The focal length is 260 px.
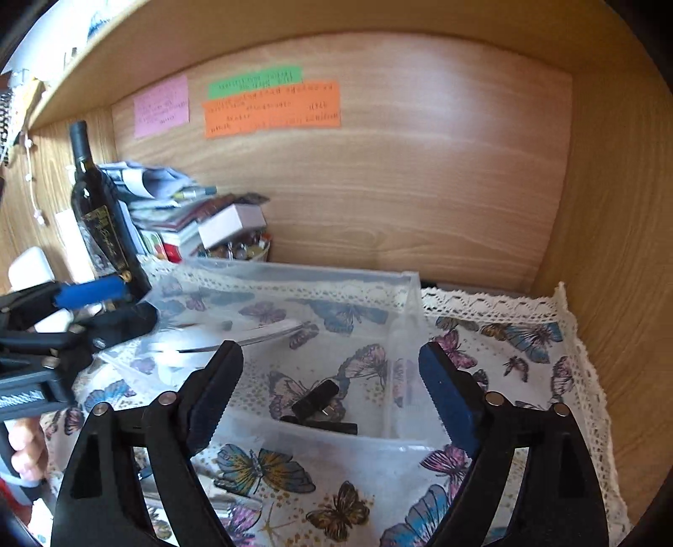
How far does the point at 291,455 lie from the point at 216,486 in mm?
66

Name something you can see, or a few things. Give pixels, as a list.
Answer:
- clear plastic bin [403,294]
- dark wine bottle [100,219]

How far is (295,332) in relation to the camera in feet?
0.90

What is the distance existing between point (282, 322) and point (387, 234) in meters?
0.18

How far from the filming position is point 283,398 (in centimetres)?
20.7

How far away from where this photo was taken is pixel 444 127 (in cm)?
25.0

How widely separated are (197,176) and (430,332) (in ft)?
1.33

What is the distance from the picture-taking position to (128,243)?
0.28 meters

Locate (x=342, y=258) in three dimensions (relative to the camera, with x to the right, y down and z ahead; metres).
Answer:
(0.019, -0.031, 0.385)

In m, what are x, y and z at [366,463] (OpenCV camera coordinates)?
(0.027, 0.137, 0.157)

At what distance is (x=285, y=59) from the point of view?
0.778ft

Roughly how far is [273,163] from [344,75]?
0.508 feet

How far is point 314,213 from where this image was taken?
357 millimetres

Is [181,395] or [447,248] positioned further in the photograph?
[447,248]

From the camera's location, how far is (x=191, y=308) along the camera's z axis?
0.30 metres

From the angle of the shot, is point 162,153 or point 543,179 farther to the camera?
point 162,153

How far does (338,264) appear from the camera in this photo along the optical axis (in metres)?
0.39

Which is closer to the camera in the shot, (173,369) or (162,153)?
(173,369)
